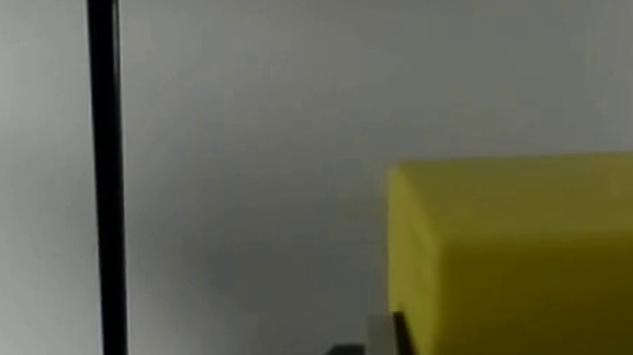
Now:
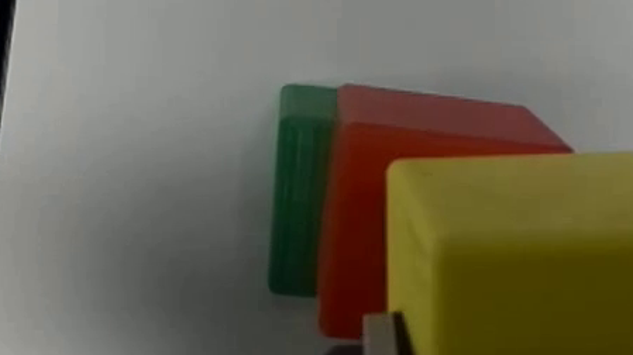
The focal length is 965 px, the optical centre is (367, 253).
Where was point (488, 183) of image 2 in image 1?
moved
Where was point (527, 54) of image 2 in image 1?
out of view
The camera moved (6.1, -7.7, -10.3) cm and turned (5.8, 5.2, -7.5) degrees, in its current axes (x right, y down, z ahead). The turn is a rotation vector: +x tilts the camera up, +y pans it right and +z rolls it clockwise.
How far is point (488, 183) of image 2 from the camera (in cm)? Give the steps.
In image 1: it moved, so can't triangulate
Estimated depth ≈ 16.2 cm
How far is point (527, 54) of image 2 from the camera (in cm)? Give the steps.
In image 1: out of view, so can't triangulate
Estimated depth ≈ 29.3 cm
